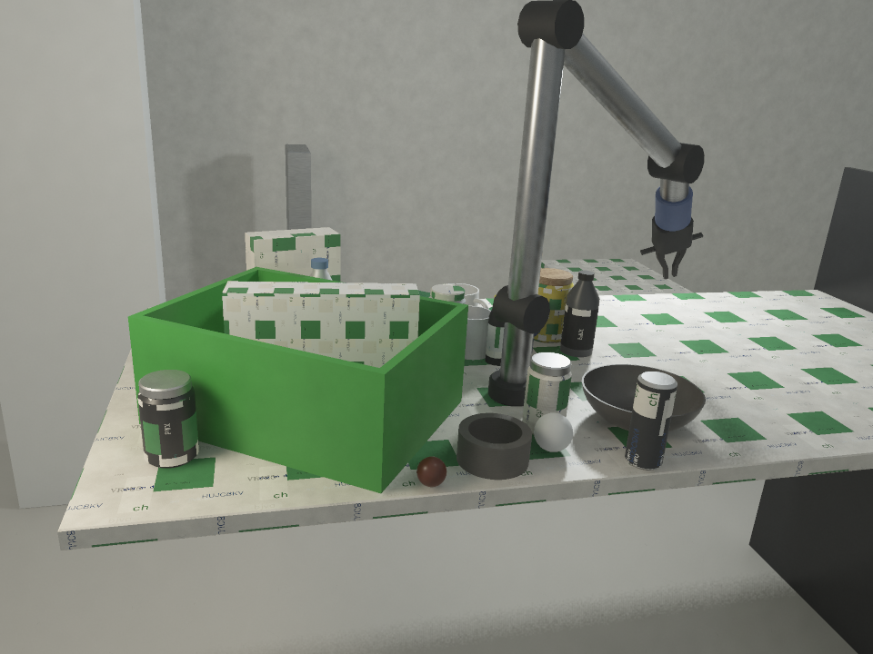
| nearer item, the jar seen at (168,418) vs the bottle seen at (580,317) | the jar |
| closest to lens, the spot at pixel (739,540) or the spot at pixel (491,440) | the spot at pixel (491,440) |
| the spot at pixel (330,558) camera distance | 207 cm |
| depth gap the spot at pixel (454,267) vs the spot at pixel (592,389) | 271 cm |
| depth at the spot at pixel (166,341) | 98 cm |
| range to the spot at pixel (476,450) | 95 cm |
